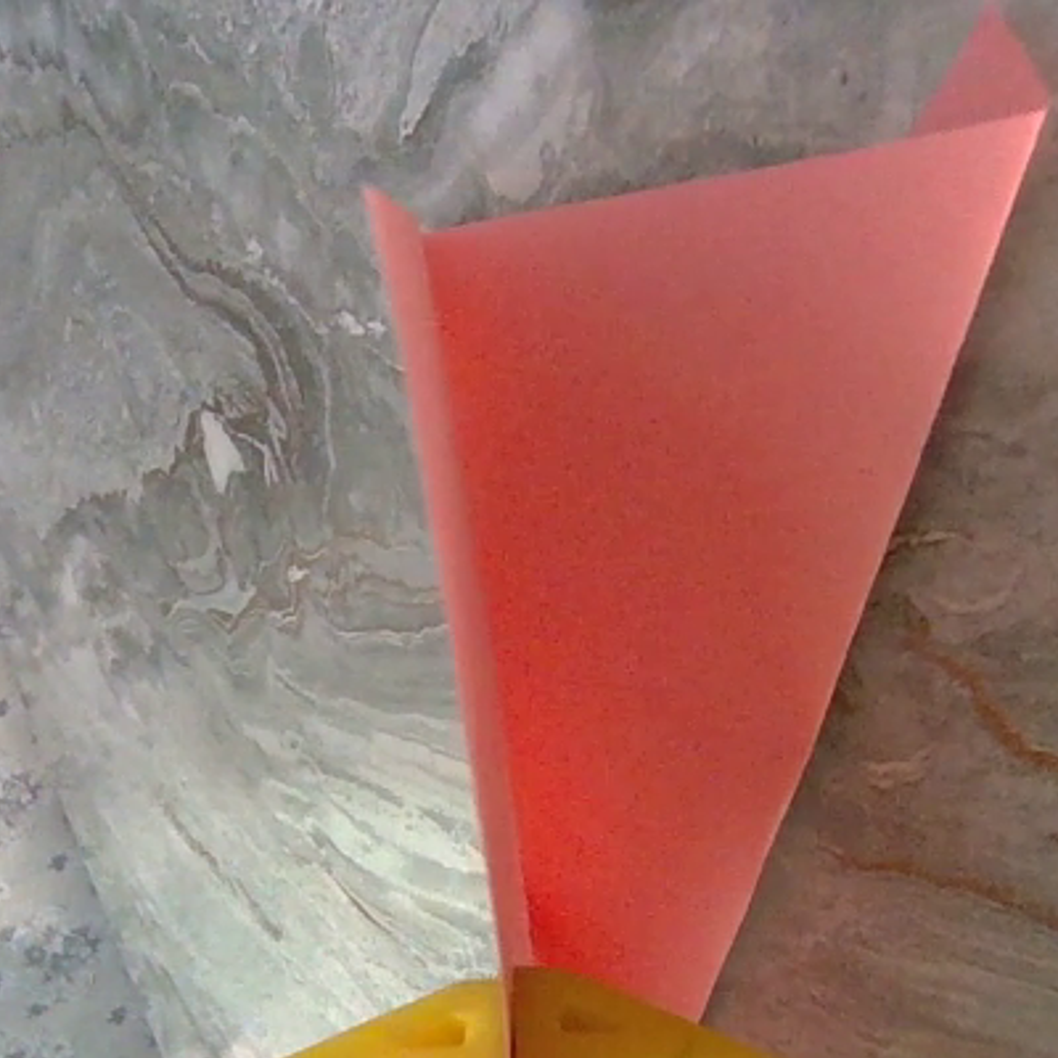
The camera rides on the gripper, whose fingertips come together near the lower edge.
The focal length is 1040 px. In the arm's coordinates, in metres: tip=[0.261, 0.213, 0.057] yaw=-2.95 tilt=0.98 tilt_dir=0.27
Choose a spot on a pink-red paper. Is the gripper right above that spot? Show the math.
Pink-red paper: pixel (675, 390)
Going straight down, the gripper lands at: (829, 847)
Error right in the picture ~ -0.019 m
Error up in the picture ~ 0.049 m
Picture right, in the arm's axes = (cos(yaw), sin(yaw)) = (cos(-2.95), sin(-2.95)) = (-0.982, -0.190)
Picture up, in the arm's axes = (-sin(yaw), cos(yaw)) = (0.190, -0.982)
Move = error right * picture right + error up * picture up = -0.019 * (-0.982, -0.190) + 0.049 * (0.190, -0.982) = (0.028, -0.045) m
New position = tip + move = (0.261, 0.213) + (0.028, -0.045) = (0.289, 0.168) m
Distance to move = sqrt(0.028**2 + (-0.045)**2) = 0.053 m
Lined up (within 0.02 m)? 0.053 >= 0.02, so no
